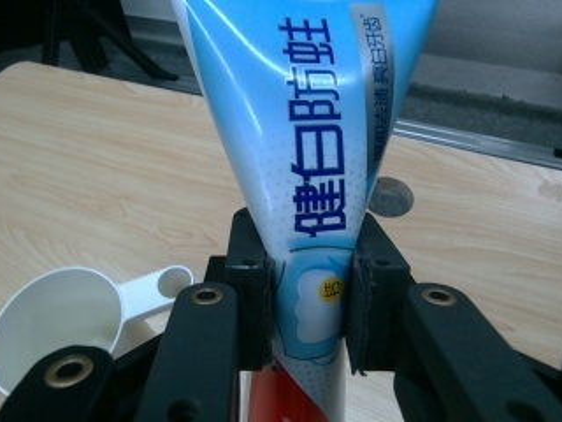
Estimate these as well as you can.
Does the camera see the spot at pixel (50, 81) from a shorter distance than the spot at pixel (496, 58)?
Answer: yes
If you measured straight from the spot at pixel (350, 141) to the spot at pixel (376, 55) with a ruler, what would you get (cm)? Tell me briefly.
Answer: Somewhere around 2 centimeters.
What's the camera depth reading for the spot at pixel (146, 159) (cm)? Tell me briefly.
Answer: 41 centimeters or so.
